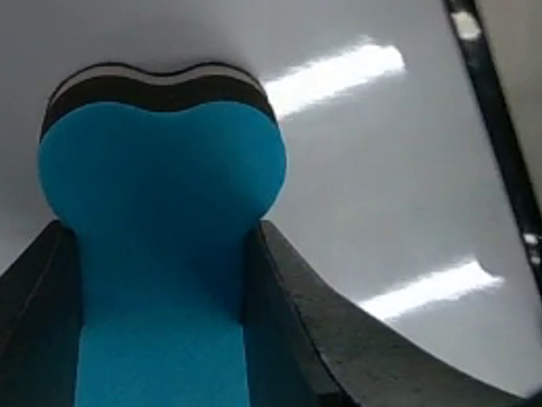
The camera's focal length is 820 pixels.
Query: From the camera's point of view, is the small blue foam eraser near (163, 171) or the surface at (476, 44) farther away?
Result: the surface at (476, 44)
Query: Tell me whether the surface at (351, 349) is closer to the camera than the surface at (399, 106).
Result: yes
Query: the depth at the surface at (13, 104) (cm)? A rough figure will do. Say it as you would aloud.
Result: fourteen centimetres
